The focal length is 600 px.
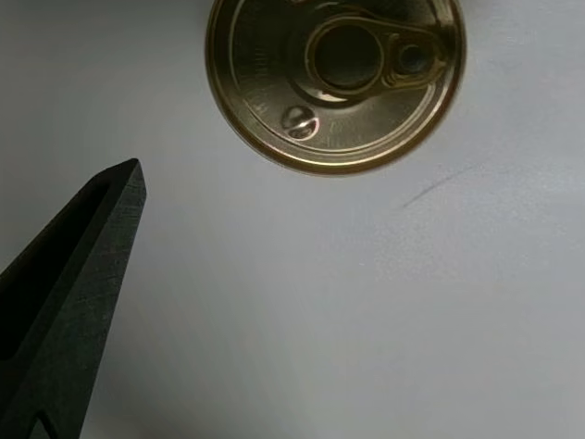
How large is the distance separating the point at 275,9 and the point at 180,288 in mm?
126

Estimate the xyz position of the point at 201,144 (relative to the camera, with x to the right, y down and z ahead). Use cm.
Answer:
(-3.1, -2.6, 20.8)

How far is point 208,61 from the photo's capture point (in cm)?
15.7

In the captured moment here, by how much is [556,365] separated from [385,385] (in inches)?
2.86

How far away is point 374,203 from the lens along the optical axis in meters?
0.22

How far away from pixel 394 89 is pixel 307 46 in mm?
25

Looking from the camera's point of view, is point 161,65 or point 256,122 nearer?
point 256,122

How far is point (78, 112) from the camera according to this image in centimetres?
20.4

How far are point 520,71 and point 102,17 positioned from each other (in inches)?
5.25

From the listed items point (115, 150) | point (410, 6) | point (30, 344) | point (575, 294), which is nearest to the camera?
point (30, 344)

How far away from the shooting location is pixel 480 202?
0.702 ft

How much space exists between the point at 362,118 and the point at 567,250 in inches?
4.38

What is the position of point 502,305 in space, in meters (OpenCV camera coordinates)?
(0.083, 0.034, 0.236)

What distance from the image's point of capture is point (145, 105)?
0.20 metres

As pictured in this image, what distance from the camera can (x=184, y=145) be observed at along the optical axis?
0.21 meters

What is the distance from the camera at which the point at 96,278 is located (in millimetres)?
105

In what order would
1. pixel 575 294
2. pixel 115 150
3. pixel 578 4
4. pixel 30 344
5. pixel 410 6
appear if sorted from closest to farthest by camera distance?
pixel 30 344, pixel 410 6, pixel 578 4, pixel 115 150, pixel 575 294

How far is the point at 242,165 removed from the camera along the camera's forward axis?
211 mm

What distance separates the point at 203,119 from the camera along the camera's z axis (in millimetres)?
204

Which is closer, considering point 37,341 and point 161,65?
point 37,341

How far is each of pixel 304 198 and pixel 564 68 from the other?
0.317ft

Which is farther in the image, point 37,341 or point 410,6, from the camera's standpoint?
point 410,6

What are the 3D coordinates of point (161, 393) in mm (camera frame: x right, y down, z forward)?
(-57, 76, 268)
